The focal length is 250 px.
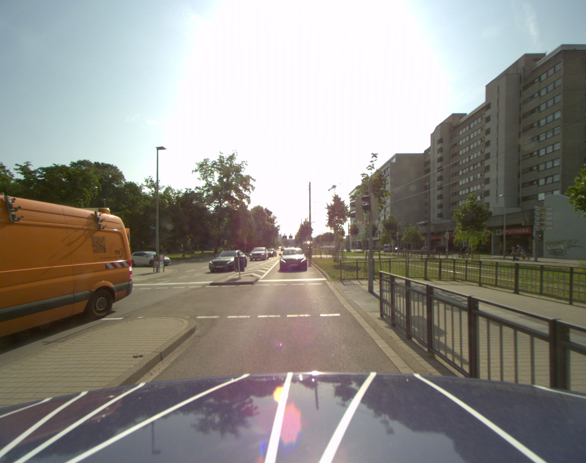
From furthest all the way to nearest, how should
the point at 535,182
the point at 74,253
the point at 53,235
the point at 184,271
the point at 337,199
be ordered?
the point at 535,182, the point at 337,199, the point at 184,271, the point at 74,253, the point at 53,235

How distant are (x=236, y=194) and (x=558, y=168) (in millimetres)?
59950

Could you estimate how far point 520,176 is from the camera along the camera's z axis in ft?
169

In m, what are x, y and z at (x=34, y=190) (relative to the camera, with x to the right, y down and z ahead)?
(-18.70, -2.94, 17.79)

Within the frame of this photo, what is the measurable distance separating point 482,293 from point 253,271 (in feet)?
40.4

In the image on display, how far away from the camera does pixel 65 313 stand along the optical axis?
4.70m

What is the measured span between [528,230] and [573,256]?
795 cm

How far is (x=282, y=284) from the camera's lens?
35.3ft

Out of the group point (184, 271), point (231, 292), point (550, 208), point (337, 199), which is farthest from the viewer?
point (550, 208)

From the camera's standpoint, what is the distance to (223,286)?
400 inches

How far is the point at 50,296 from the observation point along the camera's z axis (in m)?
4.44

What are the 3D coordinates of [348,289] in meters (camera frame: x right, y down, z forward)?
(2.04, 2.18, 9.07)

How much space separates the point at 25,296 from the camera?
4.02 m

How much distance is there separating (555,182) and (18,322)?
66.1m

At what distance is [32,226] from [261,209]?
190 ft

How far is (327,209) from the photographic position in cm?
2208

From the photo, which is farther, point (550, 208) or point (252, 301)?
point (550, 208)

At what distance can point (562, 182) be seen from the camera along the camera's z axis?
43857 mm

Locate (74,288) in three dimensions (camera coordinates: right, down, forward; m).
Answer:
(-4.51, 1.18, 4.93)

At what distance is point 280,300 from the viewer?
24.8 ft

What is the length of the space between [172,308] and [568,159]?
212 ft

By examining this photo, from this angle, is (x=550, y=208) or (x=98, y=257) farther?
(x=550, y=208)
